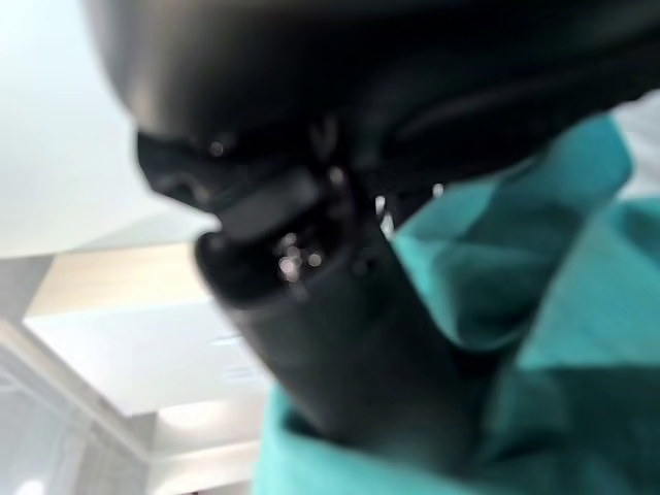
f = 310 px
Q1. camera to the surface at x=539, y=135 distance pls
A1. 6cm

Q2. Are the camera and the surface at x=430, y=431 separated by more than 17cm?
A2. Nope

Q3. Using depth, how far is the surface at x=365, y=164 from the surface at x=365, y=254?
A3. 2cm

Q4. Find the depth of the surface at x=365, y=254.
A4. 6cm

Q5. What distance is the surface at x=376, y=186 from the camera at?
A5. 7cm

Q6. Along the viewing direction, how far away is the surface at x=446, y=470?
A6. 8cm

Q7. How far is the surface at x=211, y=276 from me, looking through this camera?
A7. 6cm

